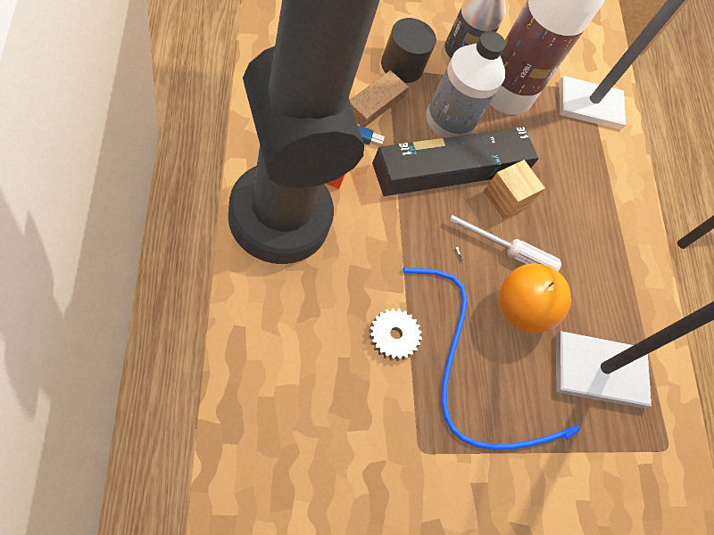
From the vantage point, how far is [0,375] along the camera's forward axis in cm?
63.3

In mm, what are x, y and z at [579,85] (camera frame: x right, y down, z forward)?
(307, -252, 958)

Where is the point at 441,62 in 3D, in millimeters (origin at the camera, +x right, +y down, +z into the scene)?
(114, -278, 942)

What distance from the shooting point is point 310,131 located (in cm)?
56.2

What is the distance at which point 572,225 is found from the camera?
0.875 meters

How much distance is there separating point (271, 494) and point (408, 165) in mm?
395

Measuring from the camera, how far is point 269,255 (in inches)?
29.41

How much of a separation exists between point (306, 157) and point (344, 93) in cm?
6.7

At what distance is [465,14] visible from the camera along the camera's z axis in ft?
2.846

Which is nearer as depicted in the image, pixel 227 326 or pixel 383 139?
pixel 227 326

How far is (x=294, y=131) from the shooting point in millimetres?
565

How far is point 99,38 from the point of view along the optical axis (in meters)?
0.919

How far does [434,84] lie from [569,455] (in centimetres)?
49.6

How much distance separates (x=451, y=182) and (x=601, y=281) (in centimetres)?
21.9

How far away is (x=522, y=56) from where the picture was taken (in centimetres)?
84.1

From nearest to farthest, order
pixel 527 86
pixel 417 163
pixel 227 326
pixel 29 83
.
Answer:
pixel 29 83, pixel 227 326, pixel 417 163, pixel 527 86

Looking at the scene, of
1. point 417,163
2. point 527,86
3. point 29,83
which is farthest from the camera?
point 527,86

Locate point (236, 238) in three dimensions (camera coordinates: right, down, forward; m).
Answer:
(-0.132, -0.032, 0.760)

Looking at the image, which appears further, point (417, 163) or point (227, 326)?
point (417, 163)

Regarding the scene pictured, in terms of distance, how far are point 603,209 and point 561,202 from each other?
0.058 metres

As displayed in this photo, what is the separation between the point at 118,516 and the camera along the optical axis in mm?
1342

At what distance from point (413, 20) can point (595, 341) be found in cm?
45.5
